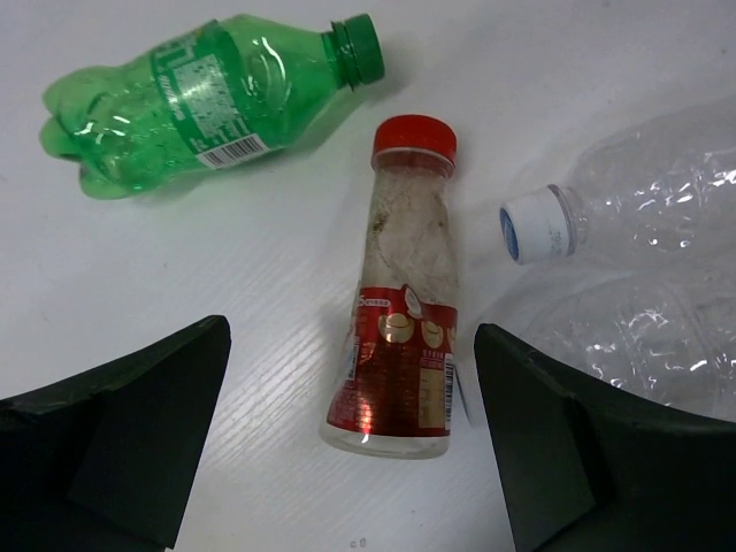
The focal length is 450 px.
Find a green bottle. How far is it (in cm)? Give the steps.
Pixel: (196, 97)
Opposite edges: (47, 153), (377, 40)
Apparent size = sqrt((377 - 47)^2 + (153 - 40)^2) = 349 px
Actual size ≈ 15.8 cm
Distance from the camera = focal length * actual size / apparent size = 450 * 15.8 / 349 = 20.4 cm
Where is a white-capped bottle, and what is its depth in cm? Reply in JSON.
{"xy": [638, 207], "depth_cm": 18.4}
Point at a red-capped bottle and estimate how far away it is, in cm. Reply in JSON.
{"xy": [404, 288], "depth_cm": 18.0}
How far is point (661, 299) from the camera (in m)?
0.217
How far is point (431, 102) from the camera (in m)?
0.239
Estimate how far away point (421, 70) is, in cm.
24.1
